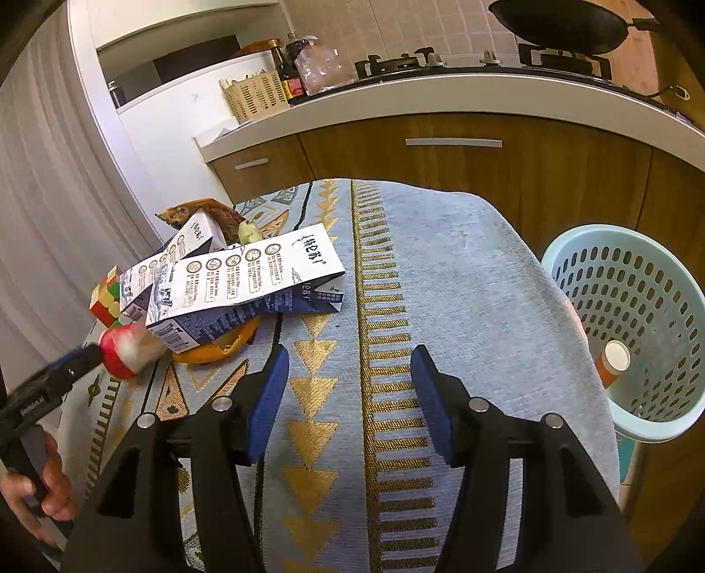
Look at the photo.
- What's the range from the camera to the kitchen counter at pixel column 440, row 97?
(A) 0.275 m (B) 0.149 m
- (A) 0.275 m
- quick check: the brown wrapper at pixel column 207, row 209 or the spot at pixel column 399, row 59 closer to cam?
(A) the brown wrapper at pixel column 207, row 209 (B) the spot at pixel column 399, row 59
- (A) the brown wrapper at pixel column 207, row 209
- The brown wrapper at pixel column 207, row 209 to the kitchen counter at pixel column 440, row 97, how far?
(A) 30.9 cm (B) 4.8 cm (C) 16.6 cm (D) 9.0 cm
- (A) 30.9 cm
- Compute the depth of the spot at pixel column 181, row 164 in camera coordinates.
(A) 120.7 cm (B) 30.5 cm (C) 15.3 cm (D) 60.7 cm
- (D) 60.7 cm
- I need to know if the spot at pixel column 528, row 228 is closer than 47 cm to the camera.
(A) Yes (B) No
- (A) Yes
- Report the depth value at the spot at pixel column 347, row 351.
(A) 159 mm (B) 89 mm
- (A) 159 mm
